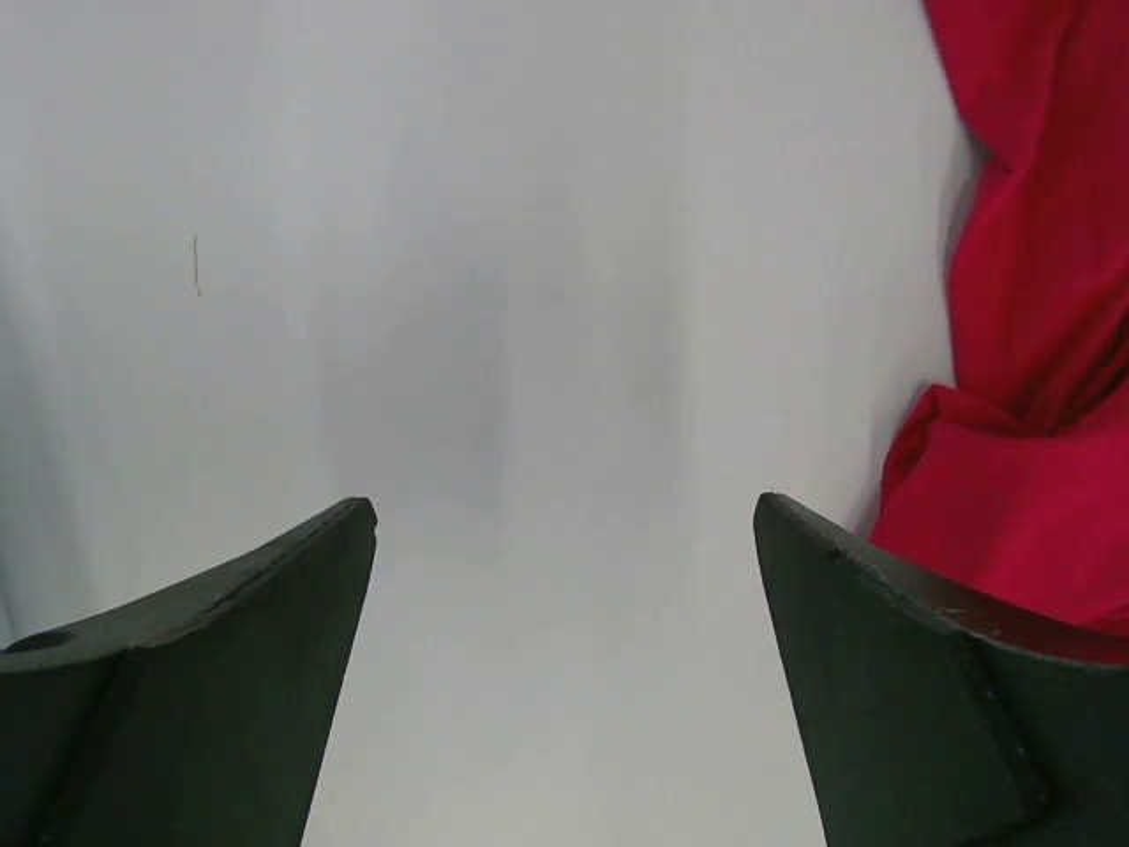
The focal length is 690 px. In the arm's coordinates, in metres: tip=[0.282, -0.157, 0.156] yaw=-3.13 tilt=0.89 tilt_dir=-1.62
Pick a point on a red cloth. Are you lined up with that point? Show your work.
Red cloth: at (1006, 484)
Where the gripper would land, going straight down: (541, 473)
Error right in the picture ≈ 0.188 m
Error up in the picture ≈ -0.004 m
Picture right, in the arm's axes = (cos(yaw), sin(yaw)) = (cos(-3.13), sin(-3.13)) = (-1.000, -0.012)
Picture up, in the arm's axes = (-sin(yaw), cos(yaw)) = (0.012, -1.000)
Move = error right * picture right + error up * picture up = 0.188 * (-1.000, -0.012) + (-0.004) * (0.012, -1.000) = (-0.188, 0.002) m
Target = tip + move = (0.282, -0.157) + (-0.188, 0.002) = (0.094, -0.155) m
Length of the move = sqrt((-0.188)^2 + 0.002^2) = 0.188 m
Lined up (within 0.02 m)? 0.188 >= 0.02, so no
